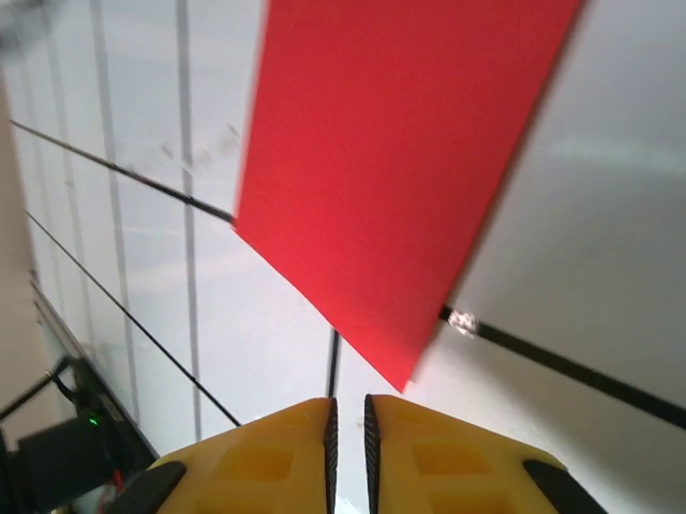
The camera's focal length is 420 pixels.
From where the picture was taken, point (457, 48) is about 0.091 meters away.
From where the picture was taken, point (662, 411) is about 0.076 meters away.
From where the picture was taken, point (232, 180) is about 0.164 meters away.
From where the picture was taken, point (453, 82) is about 0.093 meters away.
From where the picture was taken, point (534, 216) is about 0.086 meters away.
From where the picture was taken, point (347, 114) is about 0.116 meters away.
